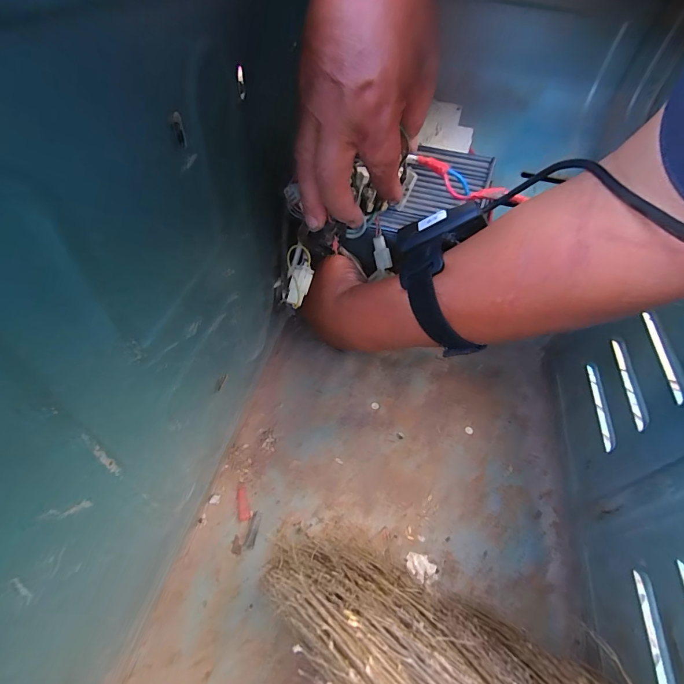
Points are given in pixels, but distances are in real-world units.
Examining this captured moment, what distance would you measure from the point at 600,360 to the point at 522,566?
203 mm

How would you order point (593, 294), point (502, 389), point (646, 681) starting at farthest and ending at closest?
1. point (502, 389)
2. point (646, 681)
3. point (593, 294)

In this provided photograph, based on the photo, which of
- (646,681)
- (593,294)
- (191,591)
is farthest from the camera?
(191,591)

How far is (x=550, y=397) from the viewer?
0.429m

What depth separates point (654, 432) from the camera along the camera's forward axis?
0.900ft

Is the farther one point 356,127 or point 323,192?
point 323,192

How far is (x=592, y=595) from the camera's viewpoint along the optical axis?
0.293 meters

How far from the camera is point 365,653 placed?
0.152m

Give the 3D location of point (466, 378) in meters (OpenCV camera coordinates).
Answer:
(0.149, 0.044, 0.447)

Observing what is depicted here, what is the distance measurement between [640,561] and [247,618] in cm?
28.7

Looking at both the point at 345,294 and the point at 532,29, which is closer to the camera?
the point at 345,294

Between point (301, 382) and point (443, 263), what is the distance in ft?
0.763

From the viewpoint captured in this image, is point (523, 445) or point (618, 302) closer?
point (618, 302)

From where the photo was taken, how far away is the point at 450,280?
0.815 feet

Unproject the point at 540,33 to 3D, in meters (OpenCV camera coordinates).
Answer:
(0.193, -0.300, 0.364)

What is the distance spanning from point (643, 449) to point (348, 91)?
1.067 feet

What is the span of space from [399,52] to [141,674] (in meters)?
0.438

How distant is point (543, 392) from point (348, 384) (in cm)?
22.9

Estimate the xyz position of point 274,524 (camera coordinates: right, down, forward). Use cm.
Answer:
(-6.0, 16.2, 33.2)

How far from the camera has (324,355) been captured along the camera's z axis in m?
0.458

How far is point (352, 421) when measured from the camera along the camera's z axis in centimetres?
40.5

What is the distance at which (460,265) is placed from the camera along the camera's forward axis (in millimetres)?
245

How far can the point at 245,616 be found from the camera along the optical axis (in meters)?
0.289
